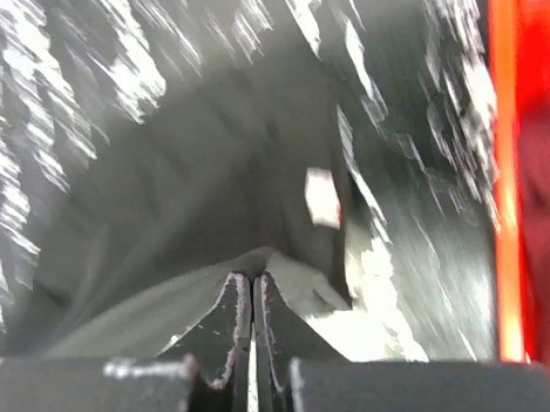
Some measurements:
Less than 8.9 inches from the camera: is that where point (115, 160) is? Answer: No.
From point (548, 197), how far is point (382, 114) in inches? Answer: Approx. 6.4 inches.
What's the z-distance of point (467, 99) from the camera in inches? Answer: Approx. 15.5 inches.
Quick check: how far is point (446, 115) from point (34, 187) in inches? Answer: Approx. 20.6 inches.
